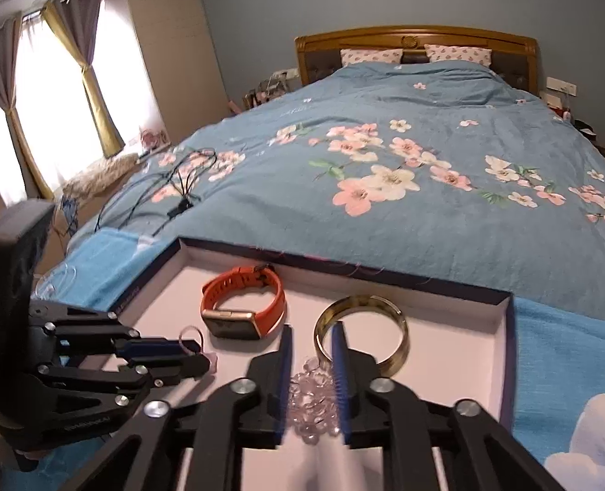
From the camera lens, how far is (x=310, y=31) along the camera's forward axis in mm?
1802

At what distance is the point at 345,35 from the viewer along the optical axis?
165.7 centimetres

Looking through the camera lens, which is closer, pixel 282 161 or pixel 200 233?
pixel 200 233

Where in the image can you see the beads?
[311, 399]

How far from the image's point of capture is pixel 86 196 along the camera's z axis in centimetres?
161.9

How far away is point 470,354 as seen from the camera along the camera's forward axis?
0.483 ft

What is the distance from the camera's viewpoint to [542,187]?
431 millimetres

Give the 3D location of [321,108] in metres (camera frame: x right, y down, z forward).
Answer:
(0.061, -0.457, 0.865)

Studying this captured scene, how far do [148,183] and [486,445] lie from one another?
3.265 feet

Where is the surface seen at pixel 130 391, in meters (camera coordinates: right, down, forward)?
(-0.093, 0.076, 0.117)

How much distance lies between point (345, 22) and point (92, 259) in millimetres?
2236

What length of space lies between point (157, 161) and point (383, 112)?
847 mm

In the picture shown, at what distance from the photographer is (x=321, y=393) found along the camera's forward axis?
0.13 meters

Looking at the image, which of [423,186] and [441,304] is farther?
[423,186]

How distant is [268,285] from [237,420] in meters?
0.17

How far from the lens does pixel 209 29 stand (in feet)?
6.91

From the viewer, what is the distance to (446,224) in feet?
1.14
